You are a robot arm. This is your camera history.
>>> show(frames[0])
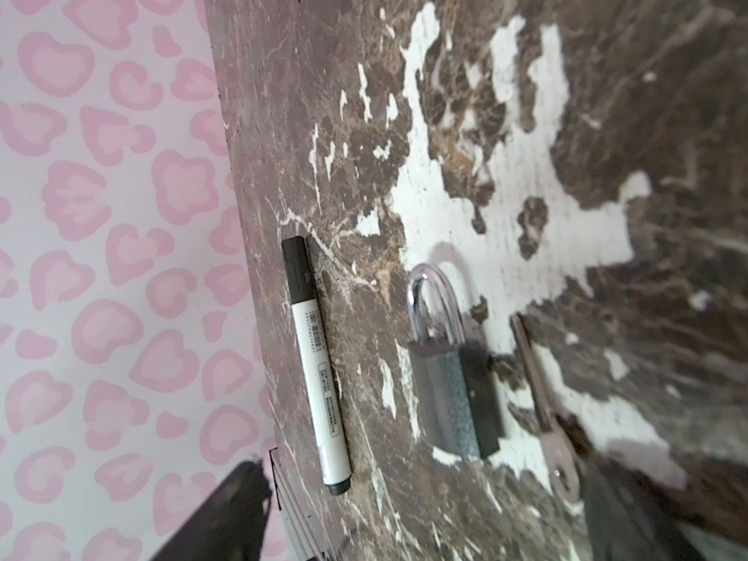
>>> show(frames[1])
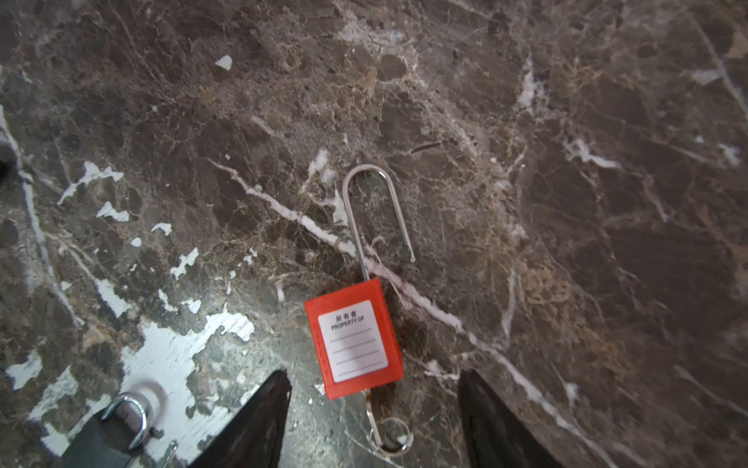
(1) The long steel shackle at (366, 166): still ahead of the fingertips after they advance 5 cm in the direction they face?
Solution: yes
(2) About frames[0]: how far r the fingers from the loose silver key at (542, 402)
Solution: 3.5 cm
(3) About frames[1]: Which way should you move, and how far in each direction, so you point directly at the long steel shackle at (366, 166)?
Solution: 0.1 cm to the left; 5.3 cm up
